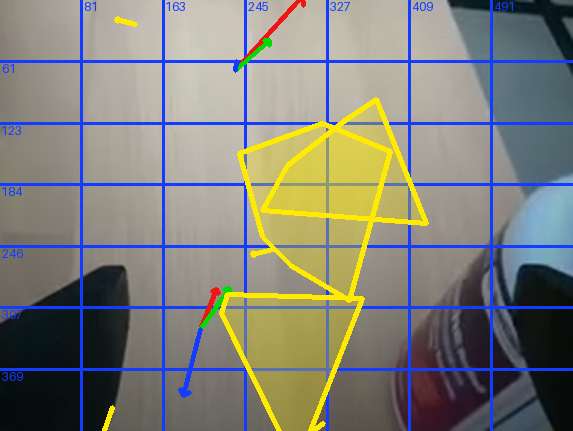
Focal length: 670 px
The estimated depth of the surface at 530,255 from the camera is 6.4 inches.
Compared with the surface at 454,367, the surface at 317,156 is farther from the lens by 4.0 inches.
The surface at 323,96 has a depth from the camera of 12.5 inches.
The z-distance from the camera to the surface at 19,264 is 15.5 inches.
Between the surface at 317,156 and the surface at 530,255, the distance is 5.7 inches.
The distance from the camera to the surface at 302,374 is 9.4 inches.
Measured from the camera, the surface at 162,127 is 11.3 inches away.
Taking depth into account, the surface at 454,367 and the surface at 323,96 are 6.3 inches apart.
